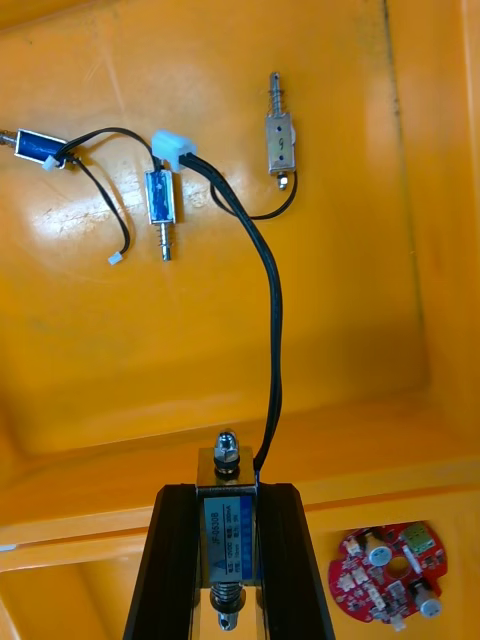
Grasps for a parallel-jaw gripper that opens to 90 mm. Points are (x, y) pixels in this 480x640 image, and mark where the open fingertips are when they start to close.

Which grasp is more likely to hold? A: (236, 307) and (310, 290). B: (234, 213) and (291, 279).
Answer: A

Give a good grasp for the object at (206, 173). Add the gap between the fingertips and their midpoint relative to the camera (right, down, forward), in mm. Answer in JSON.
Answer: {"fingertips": [[233, 258], [293, 233]], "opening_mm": 28, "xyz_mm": [14, -27, 169]}

